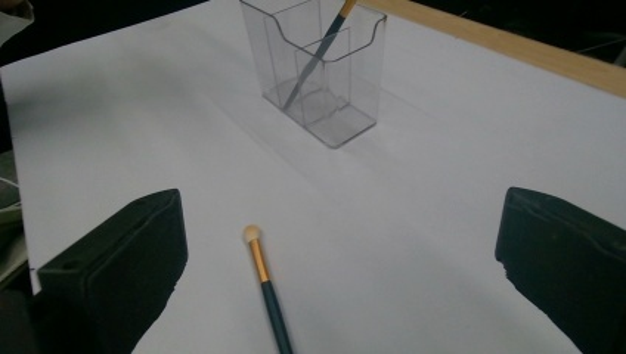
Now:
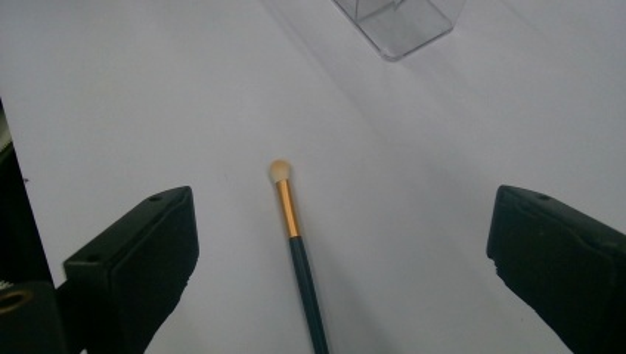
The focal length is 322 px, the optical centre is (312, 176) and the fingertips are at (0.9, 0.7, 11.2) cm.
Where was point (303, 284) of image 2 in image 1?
[274, 319]
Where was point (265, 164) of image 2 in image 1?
[238, 230]
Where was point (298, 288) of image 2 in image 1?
[270, 322]
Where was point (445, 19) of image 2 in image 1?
[369, 118]
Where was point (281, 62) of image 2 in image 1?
[250, 158]
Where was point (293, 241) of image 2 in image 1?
[264, 285]
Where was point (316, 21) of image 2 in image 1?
[276, 130]
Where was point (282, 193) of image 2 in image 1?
[254, 250]
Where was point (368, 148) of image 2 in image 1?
[322, 209]
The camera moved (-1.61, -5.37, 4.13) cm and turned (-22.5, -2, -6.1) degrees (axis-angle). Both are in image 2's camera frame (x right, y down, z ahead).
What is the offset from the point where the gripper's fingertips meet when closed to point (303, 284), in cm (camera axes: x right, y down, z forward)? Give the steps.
Same point in image 1: (274, 319)
Lens distortion: small
Corrected for the turn = (274, 319) rotated by (22.5, 2, 6.1) degrees = (281, 180)
Disparity in y = 180 - 284 = -104 px
Pixels from centre = 180 - 176 = 4 px
Depth = (focal length * move down - pixels from centre * move ahead) / disparity = (322 * (-5.37) - 4 * 4.13) / (-104) = (-1729.14 - 16.52) / (-104) = -1745.66 / (-104) = 16.8 cm
Right of the camera = (x - centre x) * depth / focal length = (303 - 312) * 16.8 / 322 = -0.5 cm
Down from the camera = (y - centre y) * depth / focal length = (284 - 176) * 16.8 / 322 = 5.6 cm
From the fingertips = (right, down, depth) - fingertips = (-0.5, 5.6, 16.8) - (0.9, 0.7, 11.2) = (-1.4, 4.9, 5.6) cm
Between the fingers? no
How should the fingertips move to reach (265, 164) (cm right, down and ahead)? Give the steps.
Same point in image 1: (238, 230)
Lens distortion: small
Corrected for the turn = (238, 230) rotated by (22.5, 2, 6.1) degrees = (250, 94)
Disparity in y = 94 - 164 = -70 px
Pixels from centre = 94 - 176 = -82 px
Depth = (focal length * move down - pixels from centre * move ahead) / disparity = (322 * (-5.37) - (-82) * 4.13) / (-70) = (-1729.14 - (-338.66)) / (-70) = -1390.48 / (-70) = 19.9 cm
Right of the camera = (x - centre x) * depth / focal length = (265 - 312) * 19.9 / 322 = -2.9 cm
Down from the camera = (y - centre y) * depth / focal length = (164 - 176) * 19.9 / 322 = -0.7 cm
From the fingertips = (right, down, depth) - fingertips = (-2.9, -0.7, 19.9) - (0.9, 0.7, 11.2) = (-3.8, -1.4, 8.7) cm
Between the fingers? no
